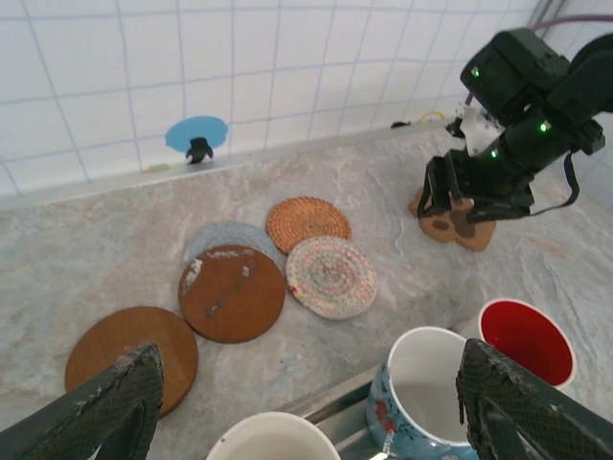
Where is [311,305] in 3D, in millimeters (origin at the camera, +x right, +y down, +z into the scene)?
(7, 77, 398)

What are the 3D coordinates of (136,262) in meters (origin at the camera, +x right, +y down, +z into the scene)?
(-0.186, 0.033, 0.411)

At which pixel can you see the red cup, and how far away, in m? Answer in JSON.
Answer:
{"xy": [527, 340], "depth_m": 0.351}

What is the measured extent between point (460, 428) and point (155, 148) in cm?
49.3

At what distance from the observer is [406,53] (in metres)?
0.611

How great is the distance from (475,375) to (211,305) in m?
0.318

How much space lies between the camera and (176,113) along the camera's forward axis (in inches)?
19.70

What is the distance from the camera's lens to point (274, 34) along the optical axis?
1.594 feet

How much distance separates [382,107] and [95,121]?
461mm

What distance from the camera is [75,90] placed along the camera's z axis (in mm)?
423

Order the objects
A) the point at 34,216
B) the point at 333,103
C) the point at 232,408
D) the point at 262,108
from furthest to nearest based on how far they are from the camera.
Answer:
the point at 333,103 → the point at 262,108 → the point at 34,216 → the point at 232,408

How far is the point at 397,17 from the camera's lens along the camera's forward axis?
0.555m

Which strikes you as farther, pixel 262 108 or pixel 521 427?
pixel 262 108

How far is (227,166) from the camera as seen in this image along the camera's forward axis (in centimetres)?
54.4

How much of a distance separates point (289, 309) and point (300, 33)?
364 millimetres

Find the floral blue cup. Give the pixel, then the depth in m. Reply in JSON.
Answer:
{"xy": [426, 383], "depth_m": 0.328}

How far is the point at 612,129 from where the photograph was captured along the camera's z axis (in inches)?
25.23

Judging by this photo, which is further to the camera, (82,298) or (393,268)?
(393,268)

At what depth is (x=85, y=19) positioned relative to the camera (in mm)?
381
